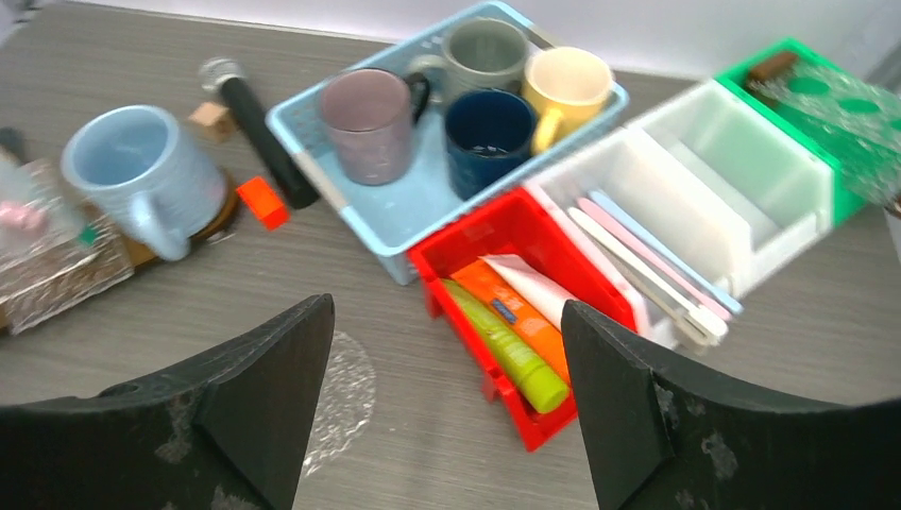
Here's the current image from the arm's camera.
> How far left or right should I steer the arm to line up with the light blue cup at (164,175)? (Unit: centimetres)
left 24.0
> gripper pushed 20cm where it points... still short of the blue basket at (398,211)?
yes
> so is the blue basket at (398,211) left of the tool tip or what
yes
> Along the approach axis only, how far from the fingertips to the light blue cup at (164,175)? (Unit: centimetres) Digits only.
21.2
